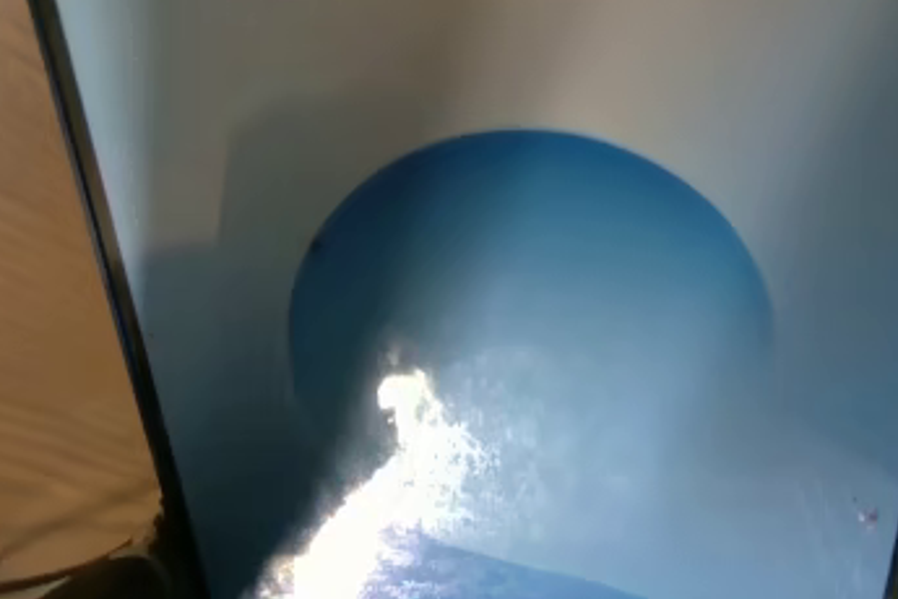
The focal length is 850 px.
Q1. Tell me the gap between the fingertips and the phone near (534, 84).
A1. Roughly 56 mm

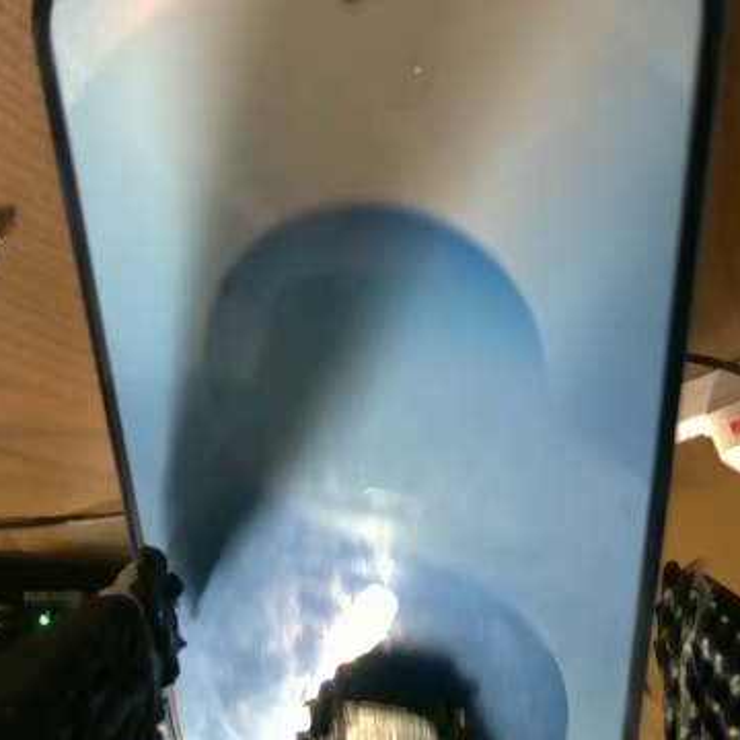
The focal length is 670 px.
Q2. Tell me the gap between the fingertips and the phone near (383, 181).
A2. Roughly 59 mm

